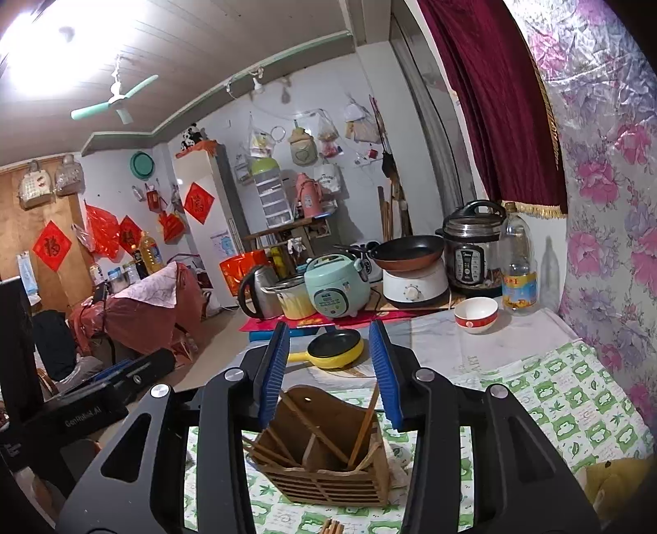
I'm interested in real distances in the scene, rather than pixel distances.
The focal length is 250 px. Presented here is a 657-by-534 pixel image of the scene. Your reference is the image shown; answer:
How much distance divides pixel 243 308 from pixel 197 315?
1.222 metres

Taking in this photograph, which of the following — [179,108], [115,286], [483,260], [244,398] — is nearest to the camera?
[244,398]

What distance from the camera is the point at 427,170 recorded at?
1936 mm

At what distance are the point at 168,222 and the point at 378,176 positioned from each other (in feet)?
7.792

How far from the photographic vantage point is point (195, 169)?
2.156 m

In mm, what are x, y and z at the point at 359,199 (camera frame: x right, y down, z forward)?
(292, -605, 2325)

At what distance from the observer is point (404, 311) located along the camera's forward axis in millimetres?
806

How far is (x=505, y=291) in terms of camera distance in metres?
0.562

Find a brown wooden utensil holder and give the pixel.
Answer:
[328, 489]

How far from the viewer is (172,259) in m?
2.643

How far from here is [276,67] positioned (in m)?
1.793

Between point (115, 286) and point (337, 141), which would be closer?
point (115, 286)

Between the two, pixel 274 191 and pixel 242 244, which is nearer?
pixel 274 191

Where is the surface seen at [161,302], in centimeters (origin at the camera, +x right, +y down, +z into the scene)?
(-116.9, 27.9, 147.6)

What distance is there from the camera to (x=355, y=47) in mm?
1645

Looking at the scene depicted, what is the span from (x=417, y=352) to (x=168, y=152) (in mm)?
3389

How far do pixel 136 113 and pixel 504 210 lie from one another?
2.796 m

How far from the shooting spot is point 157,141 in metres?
2.324
